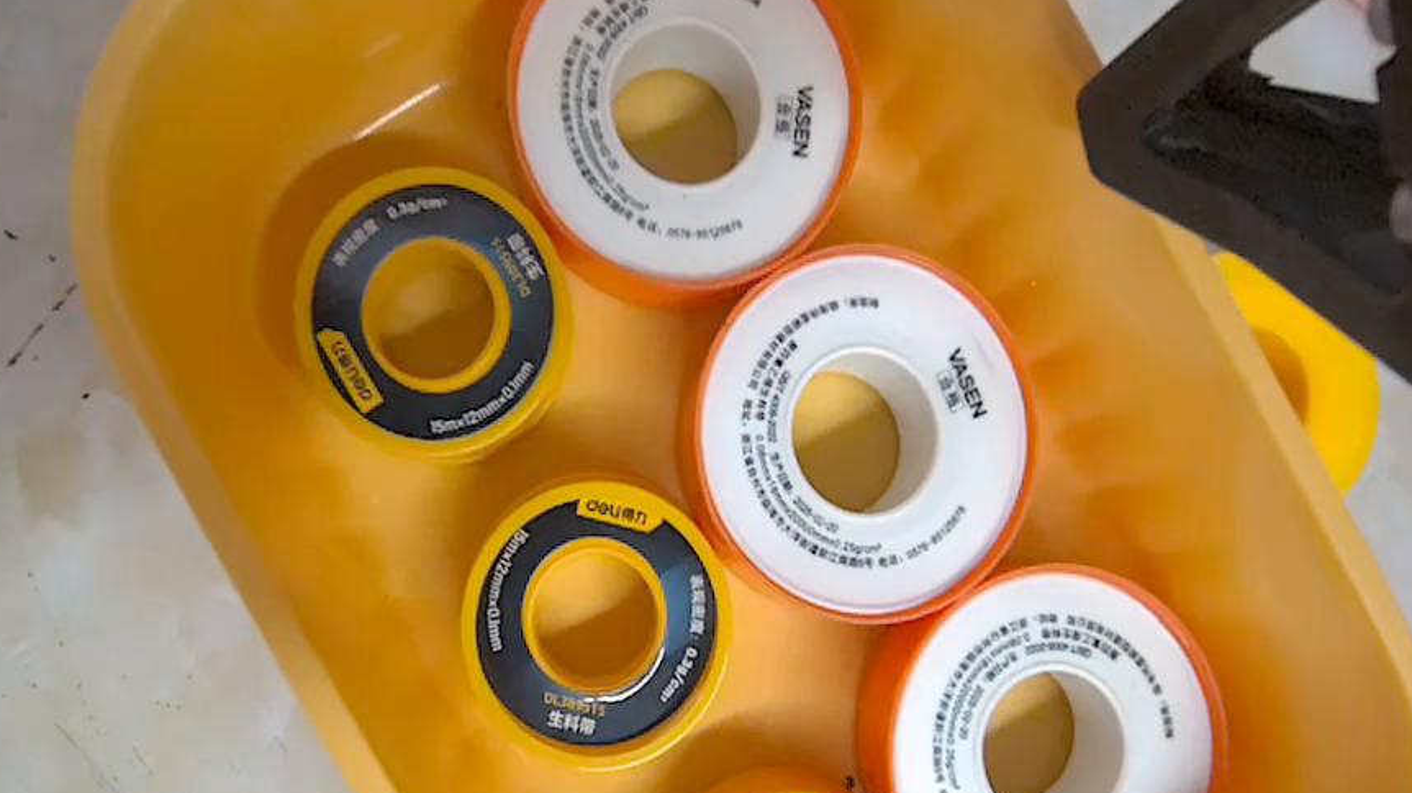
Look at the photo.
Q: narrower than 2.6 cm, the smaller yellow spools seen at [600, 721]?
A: No
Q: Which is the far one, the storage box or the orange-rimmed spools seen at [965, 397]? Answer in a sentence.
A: That's the orange-rimmed spools.
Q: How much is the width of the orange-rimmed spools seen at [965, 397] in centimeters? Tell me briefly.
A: About 6.6 cm, judging by the image.
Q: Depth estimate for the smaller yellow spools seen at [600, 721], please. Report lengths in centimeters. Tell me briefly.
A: Looks like 21.5 cm.
